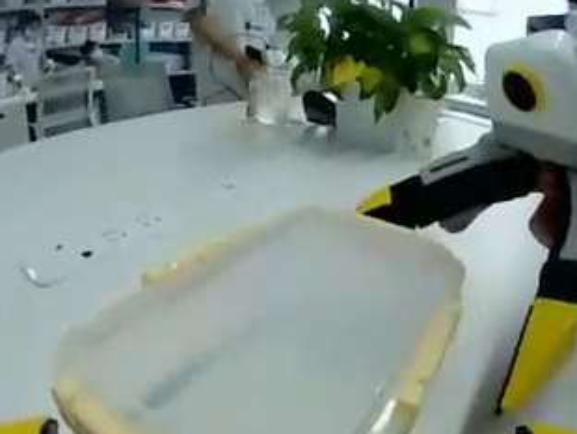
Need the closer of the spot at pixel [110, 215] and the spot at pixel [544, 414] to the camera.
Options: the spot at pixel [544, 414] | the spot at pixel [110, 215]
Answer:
the spot at pixel [544, 414]
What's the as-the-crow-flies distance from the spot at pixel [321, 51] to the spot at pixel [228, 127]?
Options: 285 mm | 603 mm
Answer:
285 mm
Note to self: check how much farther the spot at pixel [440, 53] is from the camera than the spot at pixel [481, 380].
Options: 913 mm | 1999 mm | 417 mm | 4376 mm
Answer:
417 mm
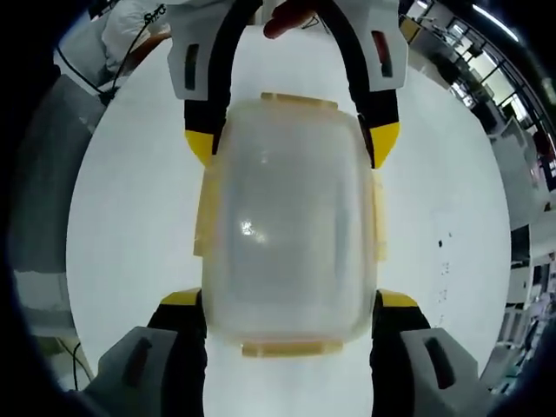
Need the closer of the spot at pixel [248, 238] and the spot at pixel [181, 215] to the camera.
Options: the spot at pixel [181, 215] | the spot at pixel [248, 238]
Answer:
the spot at pixel [248, 238]
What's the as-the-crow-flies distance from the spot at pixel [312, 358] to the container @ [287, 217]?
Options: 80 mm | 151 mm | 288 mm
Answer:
151 mm
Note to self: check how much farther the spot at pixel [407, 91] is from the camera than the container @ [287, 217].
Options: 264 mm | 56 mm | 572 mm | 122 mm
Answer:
122 mm
